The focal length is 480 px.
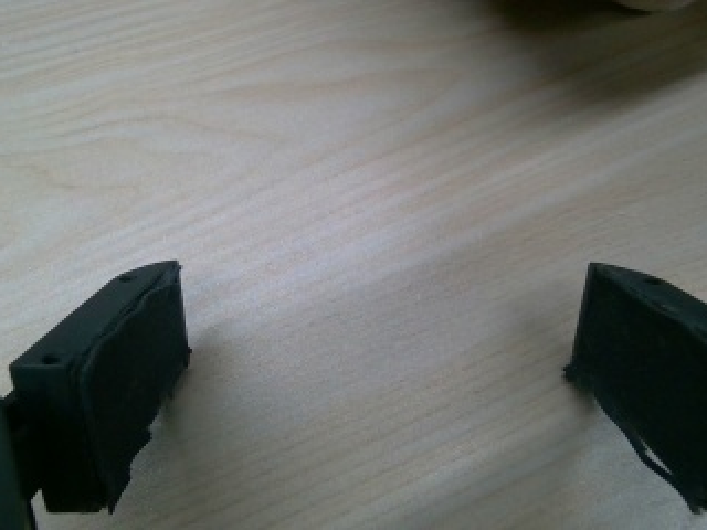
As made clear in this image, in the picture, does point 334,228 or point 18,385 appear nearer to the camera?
point 18,385

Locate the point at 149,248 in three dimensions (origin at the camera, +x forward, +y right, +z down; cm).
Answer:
(11.5, -5.0, -0.4)

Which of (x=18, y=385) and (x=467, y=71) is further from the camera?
(x=467, y=71)

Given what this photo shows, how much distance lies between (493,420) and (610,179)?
0.072 meters

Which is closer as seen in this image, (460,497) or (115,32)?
(460,497)

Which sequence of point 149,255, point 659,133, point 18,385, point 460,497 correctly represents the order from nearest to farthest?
point 18,385, point 460,497, point 149,255, point 659,133

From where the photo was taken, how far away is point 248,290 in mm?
111

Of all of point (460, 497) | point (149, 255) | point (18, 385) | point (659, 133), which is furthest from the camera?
point (659, 133)

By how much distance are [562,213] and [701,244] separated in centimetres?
3.4

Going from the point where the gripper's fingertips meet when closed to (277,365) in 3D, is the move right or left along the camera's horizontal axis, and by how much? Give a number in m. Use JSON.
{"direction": "left", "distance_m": 0.022}

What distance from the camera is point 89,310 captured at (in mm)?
72

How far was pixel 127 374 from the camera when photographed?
70mm

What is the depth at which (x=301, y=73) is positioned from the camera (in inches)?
5.61

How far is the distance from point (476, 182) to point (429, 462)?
2.77 inches

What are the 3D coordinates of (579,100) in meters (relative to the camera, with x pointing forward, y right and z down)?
(0.140, 0.065, -0.048)

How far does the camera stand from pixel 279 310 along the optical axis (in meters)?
0.109

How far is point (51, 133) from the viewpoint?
5.12 inches

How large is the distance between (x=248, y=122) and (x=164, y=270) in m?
0.064

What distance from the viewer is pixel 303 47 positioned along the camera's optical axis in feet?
0.485

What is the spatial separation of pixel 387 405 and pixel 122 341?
0.055 m

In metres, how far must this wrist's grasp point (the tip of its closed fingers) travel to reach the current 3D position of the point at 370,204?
0.025

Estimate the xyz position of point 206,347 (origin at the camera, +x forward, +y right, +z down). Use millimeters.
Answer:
(105, -32, 18)

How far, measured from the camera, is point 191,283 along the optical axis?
112 mm

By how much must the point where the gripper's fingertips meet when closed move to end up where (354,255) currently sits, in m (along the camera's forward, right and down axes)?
(0.002, -0.006, -0.010)

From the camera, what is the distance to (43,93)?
13.7 centimetres

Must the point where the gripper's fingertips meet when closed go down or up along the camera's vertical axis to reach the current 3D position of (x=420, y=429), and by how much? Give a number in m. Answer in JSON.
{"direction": "down", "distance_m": 0.026}

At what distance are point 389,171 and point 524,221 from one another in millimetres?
37
